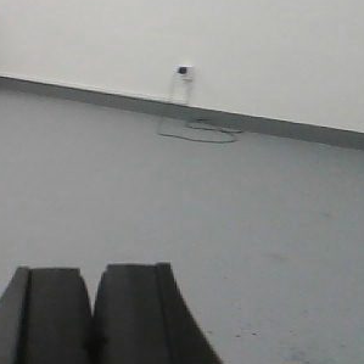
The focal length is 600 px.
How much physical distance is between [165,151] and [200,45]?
85.7cm

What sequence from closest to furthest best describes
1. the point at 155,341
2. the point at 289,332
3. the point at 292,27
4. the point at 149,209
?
the point at 155,341 < the point at 289,332 < the point at 149,209 < the point at 292,27

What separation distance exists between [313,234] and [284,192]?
1.390ft

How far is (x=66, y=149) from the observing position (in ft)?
10.564

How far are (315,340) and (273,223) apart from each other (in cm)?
76.1

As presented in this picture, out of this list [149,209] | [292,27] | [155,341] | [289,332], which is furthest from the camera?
[292,27]

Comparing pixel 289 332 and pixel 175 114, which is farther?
pixel 175 114

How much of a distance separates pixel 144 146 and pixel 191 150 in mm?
260

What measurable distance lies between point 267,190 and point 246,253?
2.120 feet

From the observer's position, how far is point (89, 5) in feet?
13.079

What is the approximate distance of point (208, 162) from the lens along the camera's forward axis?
3.129m

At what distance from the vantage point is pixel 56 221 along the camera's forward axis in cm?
235.6

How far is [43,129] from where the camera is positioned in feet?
11.672

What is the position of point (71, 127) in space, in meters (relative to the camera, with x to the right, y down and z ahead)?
(-0.670, -0.332, 3.605)

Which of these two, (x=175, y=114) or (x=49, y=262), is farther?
(x=175, y=114)

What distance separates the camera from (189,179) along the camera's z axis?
9.465 ft

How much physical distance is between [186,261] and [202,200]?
1.826 ft

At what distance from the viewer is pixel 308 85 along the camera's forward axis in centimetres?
353.9

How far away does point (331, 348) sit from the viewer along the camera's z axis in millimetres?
1734

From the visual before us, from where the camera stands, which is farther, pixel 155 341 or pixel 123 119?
pixel 123 119

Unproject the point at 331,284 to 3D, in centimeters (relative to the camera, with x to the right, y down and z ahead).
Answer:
(46.9, 32.5, 205.5)

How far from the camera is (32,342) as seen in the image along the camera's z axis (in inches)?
3.98

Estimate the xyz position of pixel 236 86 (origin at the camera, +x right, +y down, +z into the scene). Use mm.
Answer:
(326, -575, 3723)
